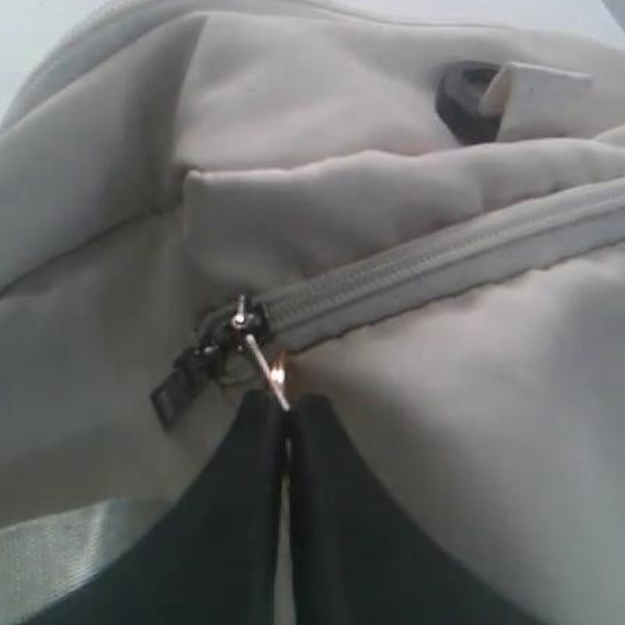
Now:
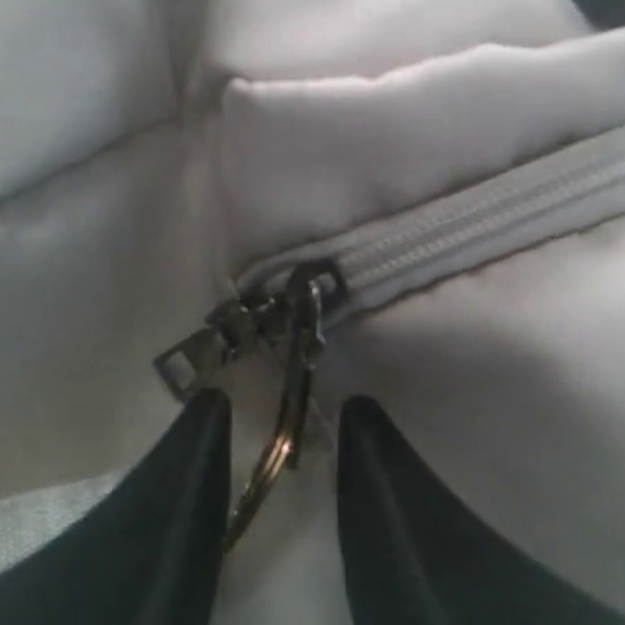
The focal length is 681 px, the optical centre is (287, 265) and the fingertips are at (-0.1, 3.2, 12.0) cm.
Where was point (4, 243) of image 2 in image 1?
[21, 311]
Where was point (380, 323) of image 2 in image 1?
[302, 362]
